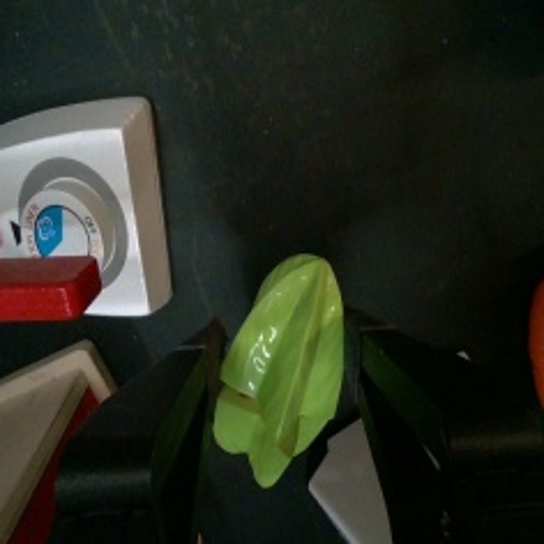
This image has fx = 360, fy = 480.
How do the point at x=118, y=346 and the point at x=326, y=141 compare, which is closer to the camera?
=> The point at x=326, y=141.
Find the distance between the point at x=28, y=351 and the camera.
=> ~20.2 cm.
Can you tell if the point at x=494, y=275 is more than 40 cm away from the camera? True or false?
=> False.
please estimate depth for the point at x=47, y=148
=> ~13.7 cm.
If you measured straight from the point at x=517, y=303 to the point at x=28, y=351 with a ruler, what would you get?
=> ~26.7 cm.
Depth estimate for the point at x=56, y=21, please.
=> ~14.4 cm.
